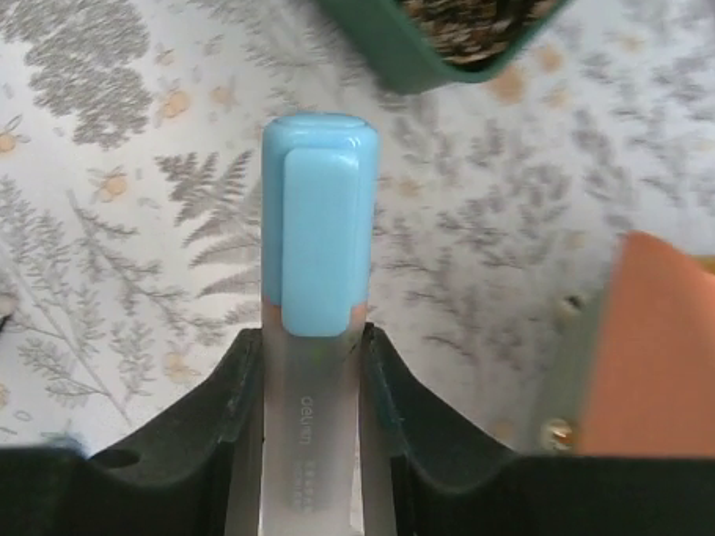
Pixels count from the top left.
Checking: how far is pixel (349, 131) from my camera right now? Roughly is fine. 14 centimetres
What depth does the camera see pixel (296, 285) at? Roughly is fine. 14 centimetres
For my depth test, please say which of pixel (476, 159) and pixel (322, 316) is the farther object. pixel (476, 159)
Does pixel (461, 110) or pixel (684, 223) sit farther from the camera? pixel (684, 223)
